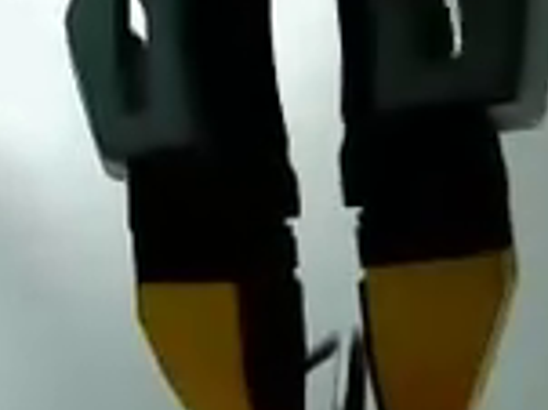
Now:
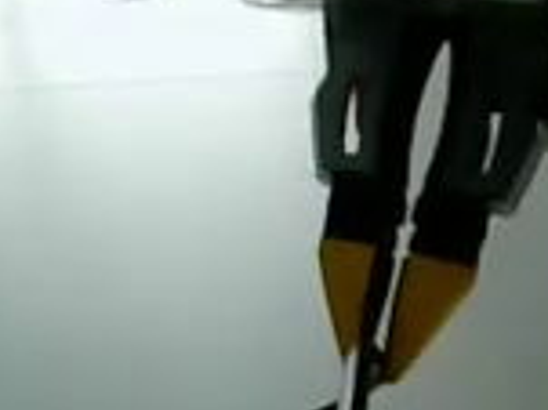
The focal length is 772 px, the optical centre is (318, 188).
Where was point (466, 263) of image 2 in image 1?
moved
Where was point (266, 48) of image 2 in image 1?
out of view
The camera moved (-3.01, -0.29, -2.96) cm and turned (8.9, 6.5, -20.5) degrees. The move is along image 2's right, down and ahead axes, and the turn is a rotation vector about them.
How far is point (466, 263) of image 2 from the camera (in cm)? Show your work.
Same point in image 1: it moved, so can't triangulate
Estimated depth ≈ 24.7 cm
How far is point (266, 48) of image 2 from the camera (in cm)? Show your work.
Same point in image 1: out of view, so can't triangulate
Estimated depth ≈ 96.2 cm
